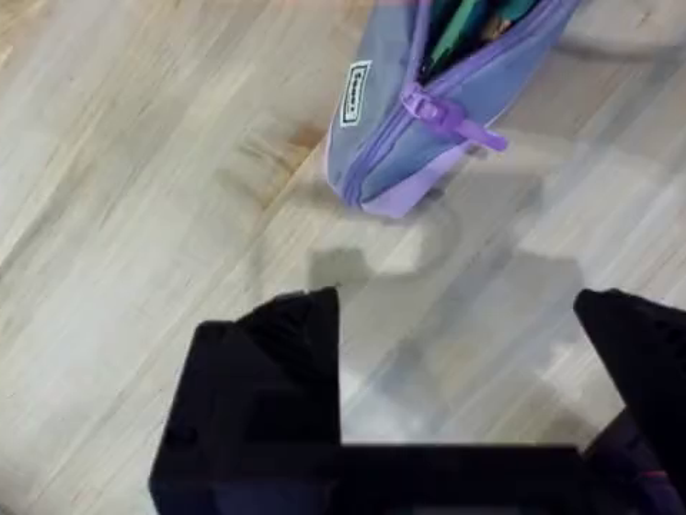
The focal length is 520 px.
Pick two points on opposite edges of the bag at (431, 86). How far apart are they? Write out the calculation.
Real size ≈ 9.2 cm
Endpoints: (359, 50), (495, 118)
Size in pixels = √((495 - 359)² + (118 - 50)²) = 152 px
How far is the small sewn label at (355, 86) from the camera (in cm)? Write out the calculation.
Real size ≈ 4.0 cm
Endpoints: (348, 124), (360, 61)
Size in pixels = √((360 - 348)² + (124 - 61)²) = 64 px
Depth = focal length × real size / size in pixels = 520 × 4.0 / 64 = 32.5 cm
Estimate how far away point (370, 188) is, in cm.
32.2
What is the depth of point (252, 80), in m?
0.38
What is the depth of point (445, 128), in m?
0.28
